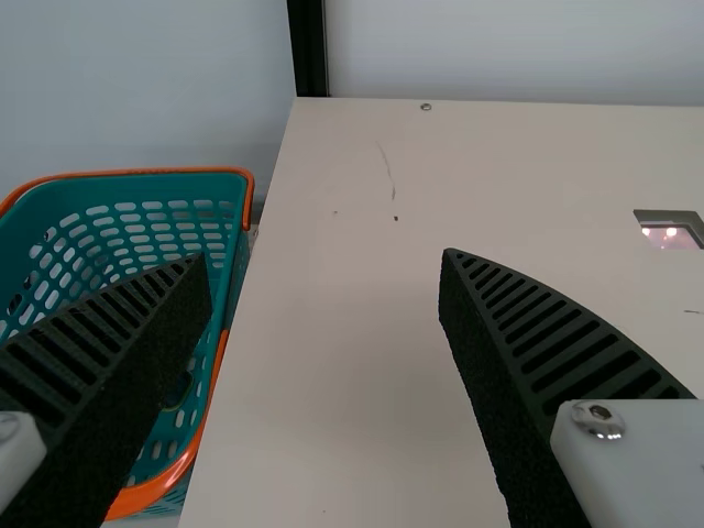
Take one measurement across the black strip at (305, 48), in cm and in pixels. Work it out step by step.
True span ≈ 3.9 cm
Edge pixels: (292, 49), (325, 47)
Span in the image = sqrt((325 - 292)^2 + (49 - 47)^2) = 33 px
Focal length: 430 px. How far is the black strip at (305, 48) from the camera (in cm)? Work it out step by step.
Distance from the camera = focal length * true span / span in the image = 430 * 3.9 / 33 = 50.8 cm
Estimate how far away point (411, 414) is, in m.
0.286
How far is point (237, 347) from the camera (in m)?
0.318
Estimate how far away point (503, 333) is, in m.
0.094
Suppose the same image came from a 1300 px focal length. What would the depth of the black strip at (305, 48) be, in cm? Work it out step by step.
Distance from the camera = focal length * true span / span in the image = 1300 * 3.9 / 33 = 153.6 cm
